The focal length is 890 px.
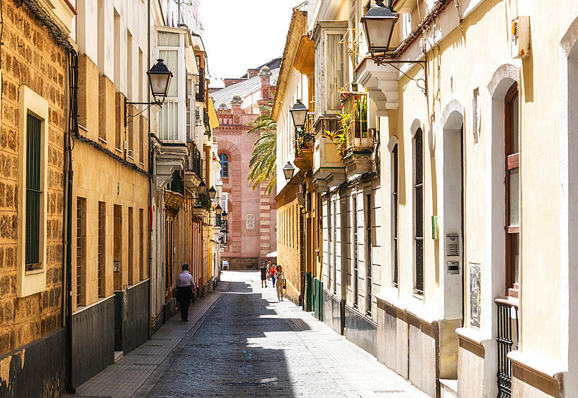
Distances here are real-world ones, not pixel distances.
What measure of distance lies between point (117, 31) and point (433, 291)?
8414 millimetres

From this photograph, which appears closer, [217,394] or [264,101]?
[217,394]

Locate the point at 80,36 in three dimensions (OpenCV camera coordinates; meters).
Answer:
(-3.09, -2.40, 13.15)

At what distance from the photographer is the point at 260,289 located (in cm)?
5005

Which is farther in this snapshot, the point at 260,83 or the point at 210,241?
the point at 260,83

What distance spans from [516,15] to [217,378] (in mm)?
7736

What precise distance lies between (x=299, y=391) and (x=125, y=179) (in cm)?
692

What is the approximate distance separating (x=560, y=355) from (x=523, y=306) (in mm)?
938

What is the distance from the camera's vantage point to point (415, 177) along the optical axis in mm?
12552

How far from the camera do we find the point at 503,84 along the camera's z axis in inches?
333

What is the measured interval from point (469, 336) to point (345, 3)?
12.7 m

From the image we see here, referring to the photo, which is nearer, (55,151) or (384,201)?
(55,151)

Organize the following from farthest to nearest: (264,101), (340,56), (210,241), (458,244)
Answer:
(264,101)
(210,241)
(340,56)
(458,244)

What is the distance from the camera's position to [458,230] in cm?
1066

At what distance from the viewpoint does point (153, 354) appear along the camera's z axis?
17.0 m

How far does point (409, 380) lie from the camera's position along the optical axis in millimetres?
12461

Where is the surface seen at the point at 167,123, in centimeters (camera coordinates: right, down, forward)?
(-306, -190, 2233)

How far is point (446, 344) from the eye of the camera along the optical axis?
35.0 feet

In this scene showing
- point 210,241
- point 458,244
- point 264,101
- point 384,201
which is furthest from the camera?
point 264,101

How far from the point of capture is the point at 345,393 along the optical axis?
11708mm

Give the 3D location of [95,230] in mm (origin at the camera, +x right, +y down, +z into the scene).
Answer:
(-3053, 497, 14039)

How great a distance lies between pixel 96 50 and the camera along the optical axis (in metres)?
14.2

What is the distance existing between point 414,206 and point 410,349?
200 cm
